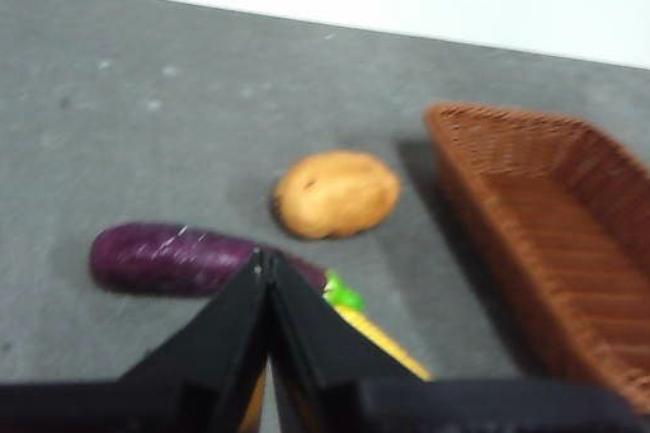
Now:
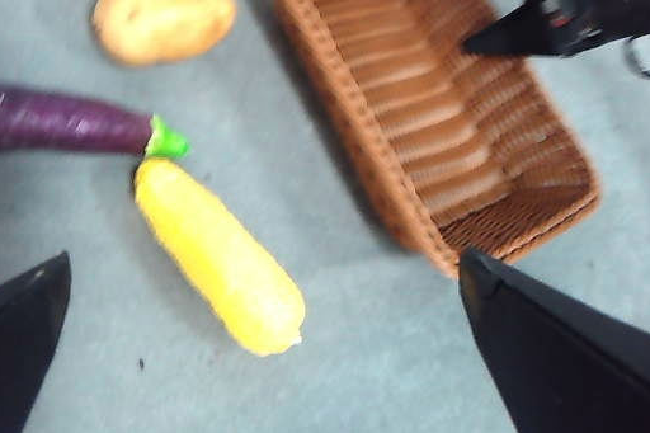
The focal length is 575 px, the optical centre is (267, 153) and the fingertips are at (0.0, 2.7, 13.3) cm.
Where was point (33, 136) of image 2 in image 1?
[224, 273]
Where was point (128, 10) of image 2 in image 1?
[306, 181]
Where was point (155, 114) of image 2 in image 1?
[330, 269]
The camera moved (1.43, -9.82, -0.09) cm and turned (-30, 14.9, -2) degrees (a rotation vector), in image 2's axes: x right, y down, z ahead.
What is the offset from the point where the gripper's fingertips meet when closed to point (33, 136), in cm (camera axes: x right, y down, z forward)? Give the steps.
Same point in image 1: (224, 273)
Lens distortion: small
Corrected for the turn = (224, 273) rotated by (30, -14.9, 2) degrees = (60, -45)
Shift in y = -45 − 136 = -181 px
Pixels from centre = -45 − 153 = -198 px
Depth = (focal length × move down − pixels from centre × move ahead) ÷ shift = (575 × (-9.82) − (-198) × (-0.09)) ÷ (-181) = (-5646.5 − 17.82) ÷ (-181) = -5664.32 ÷ (-181) = 31.3 cm
Right of the camera = (x − centre x) × depth ÷ focal length = (33 − 267) × 31.3 ÷ 575 = -12.7 cm
Down from the camera = (y − centre y) × depth ÷ focal length = (136 − 153) × 31.3 ÷ 575 = -0.9 cm
Offset = (right, down, depth) − fingertips = (-12.7, -0.9, 31.3) − (0.0, 2.7, 13.3) = (-12.7, -3.6, 18.0) cm
Between the fingers? no
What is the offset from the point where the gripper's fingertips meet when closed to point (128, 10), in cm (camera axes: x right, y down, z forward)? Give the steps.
Same point in image 1: (306, 181)
Lens distortion: small
Corrected for the turn = (306, 181) rotated by (30, -14.9, 2) degrees = (151, -148)
Shift in y = -148 − 10 = -158 px
Pixels from centre = -148 − 153 = -301 px
Depth = (focal length × move down − pixels from centre × move ahead) ÷ shift = (575 × (-9.82) − (-301) × (-0.09)) ÷ (-158) = (-5646.5 − 27.09) ÷ (-158) = -5673.59 ÷ (-158) = 35.9 cm
Right of the camera = (x − centre x) × depth ÷ focal length = (128 − 267) × 35.9 ÷ 575 = -8.7 cm
Down from the camera = (y − centre y) × depth ÷ focal length = (10 − 153) × 35.9 ÷ 575 = -8.9 cm
Offset = (right, down, depth) − fingertips = (-8.7, -8.9, 35.9) − (0.0, 2.7, 13.3) = (-8.7, -11.6, 22.6) cm
Between the fingers? no
